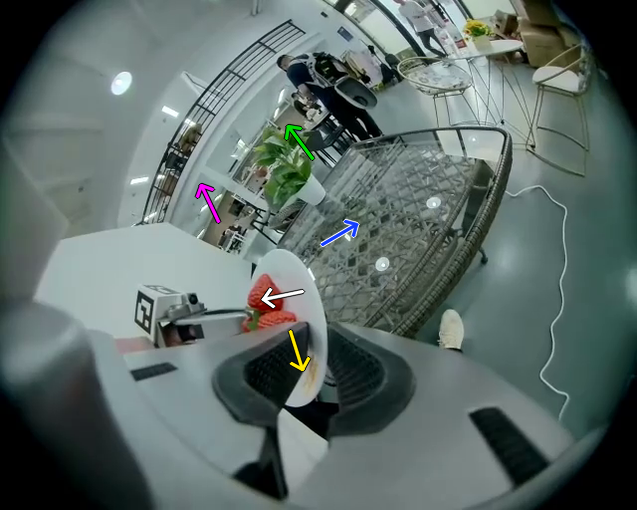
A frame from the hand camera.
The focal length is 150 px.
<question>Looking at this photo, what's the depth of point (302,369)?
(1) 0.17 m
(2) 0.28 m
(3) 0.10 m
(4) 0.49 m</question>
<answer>3</answer>
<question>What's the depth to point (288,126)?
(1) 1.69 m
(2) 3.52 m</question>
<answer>2</answer>
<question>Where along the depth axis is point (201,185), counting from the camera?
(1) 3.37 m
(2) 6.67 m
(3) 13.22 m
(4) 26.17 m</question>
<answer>1</answer>
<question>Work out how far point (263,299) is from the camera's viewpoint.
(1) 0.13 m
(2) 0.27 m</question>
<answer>1</answer>
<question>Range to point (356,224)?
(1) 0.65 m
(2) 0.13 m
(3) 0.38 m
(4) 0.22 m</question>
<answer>3</answer>
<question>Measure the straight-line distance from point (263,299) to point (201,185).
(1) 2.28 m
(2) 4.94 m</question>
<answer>2</answer>
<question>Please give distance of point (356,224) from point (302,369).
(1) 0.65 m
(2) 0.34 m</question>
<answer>2</answer>
